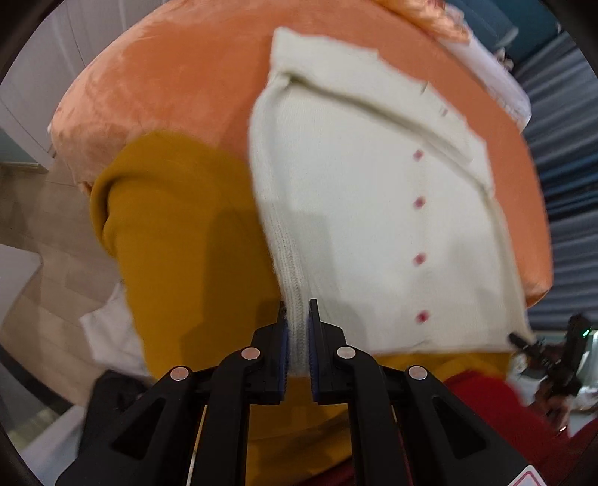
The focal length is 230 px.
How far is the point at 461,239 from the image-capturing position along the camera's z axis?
284 millimetres

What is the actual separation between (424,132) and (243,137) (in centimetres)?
27.5

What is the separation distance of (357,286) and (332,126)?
181mm

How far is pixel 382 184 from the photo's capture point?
250 mm

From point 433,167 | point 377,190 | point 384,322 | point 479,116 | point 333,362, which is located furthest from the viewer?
point 479,116

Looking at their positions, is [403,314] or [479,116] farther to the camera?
[479,116]

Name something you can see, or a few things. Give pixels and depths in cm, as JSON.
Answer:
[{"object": "cream cardigan", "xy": [373, 209], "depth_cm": 23.8}, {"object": "orange bed", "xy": [179, 82], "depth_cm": 22.9}]

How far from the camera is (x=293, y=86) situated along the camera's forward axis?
238mm

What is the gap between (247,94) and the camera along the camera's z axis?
0.257 metres

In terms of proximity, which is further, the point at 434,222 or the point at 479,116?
the point at 479,116

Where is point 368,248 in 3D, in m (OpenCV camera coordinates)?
(0.067, -0.002, 0.225)

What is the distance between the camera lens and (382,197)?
0.805 feet

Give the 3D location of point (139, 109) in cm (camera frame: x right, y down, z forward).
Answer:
(-21.3, -18.6, 20.7)

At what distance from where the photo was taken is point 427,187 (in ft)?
0.906

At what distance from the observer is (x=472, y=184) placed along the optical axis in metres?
0.326

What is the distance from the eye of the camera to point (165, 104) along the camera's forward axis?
220 mm

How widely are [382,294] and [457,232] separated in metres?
0.177

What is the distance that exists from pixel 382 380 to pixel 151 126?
0.322 meters
